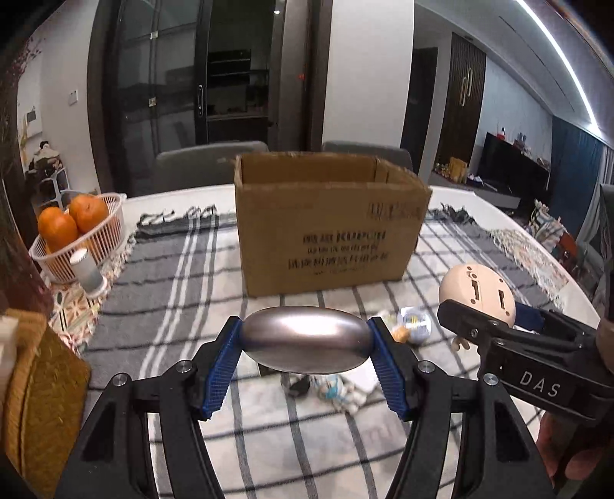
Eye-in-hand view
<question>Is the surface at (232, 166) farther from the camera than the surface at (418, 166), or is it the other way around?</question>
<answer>Comparing the surface at (418, 166) and the surface at (232, 166), the more distant object is the surface at (418, 166).</answer>
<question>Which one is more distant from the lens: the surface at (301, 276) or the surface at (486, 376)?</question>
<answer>Of the surface at (301, 276) and the surface at (486, 376), the one farther from the camera is the surface at (301, 276).</answer>
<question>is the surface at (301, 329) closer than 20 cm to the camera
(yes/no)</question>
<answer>yes</answer>
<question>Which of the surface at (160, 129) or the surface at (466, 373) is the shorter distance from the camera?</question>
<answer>Looking at the surface at (160, 129) and the surface at (466, 373), what sits nearer the lens is the surface at (466, 373).</answer>
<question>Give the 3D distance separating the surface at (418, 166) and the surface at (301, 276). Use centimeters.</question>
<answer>A straight line from the surface at (418, 166) to the surface at (301, 276) would be 319.1 cm long.</answer>
